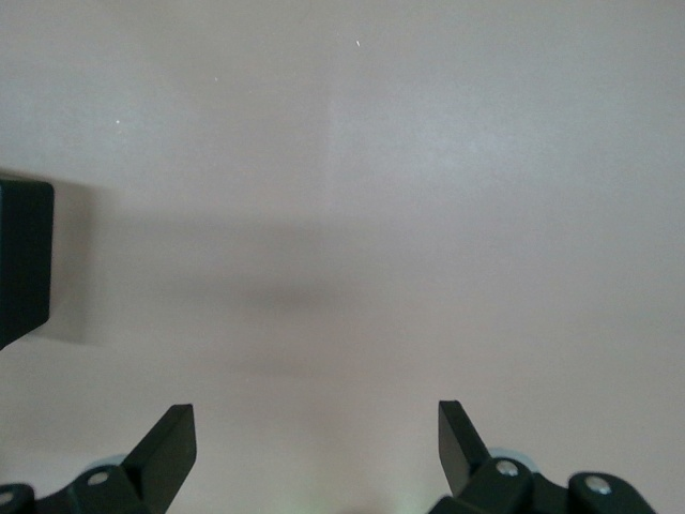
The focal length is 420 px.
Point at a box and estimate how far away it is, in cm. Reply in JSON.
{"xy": [23, 257], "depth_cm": 55.6}
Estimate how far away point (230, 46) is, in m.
0.550
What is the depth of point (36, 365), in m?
0.664
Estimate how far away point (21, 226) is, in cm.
54.3
